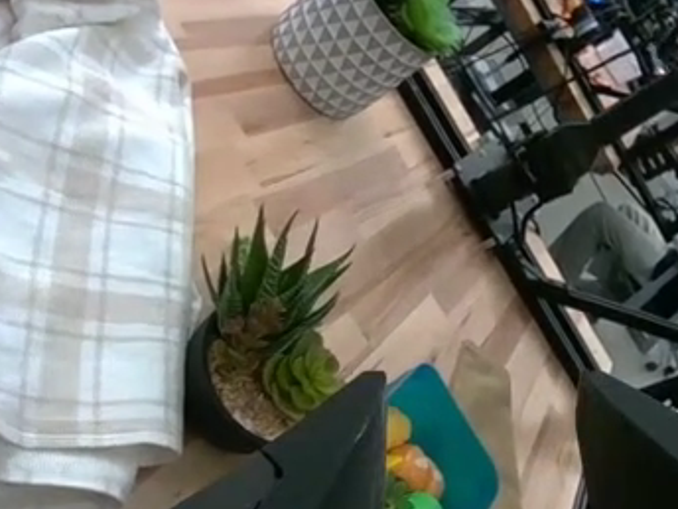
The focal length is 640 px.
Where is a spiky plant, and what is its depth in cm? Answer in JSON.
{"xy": [271, 300], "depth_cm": 36.5}
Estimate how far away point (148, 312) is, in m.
0.379
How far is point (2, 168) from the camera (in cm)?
35.1
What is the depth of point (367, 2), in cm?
59.3
